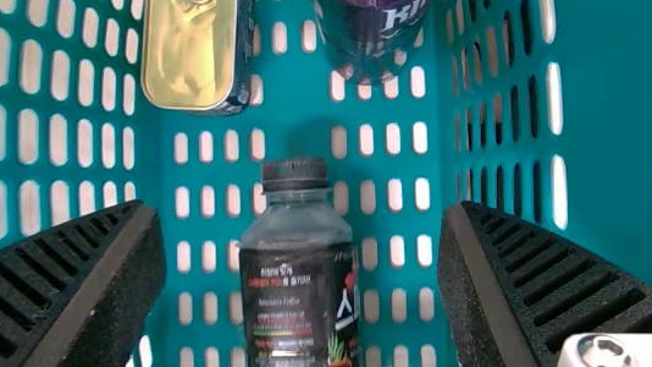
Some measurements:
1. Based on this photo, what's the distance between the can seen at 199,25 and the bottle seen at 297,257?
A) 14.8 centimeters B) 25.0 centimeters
A
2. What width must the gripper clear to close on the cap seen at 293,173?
1.7 centimeters
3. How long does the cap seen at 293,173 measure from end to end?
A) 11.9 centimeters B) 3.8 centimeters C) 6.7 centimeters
B
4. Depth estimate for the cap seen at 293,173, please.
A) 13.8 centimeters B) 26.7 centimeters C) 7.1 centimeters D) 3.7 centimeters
B
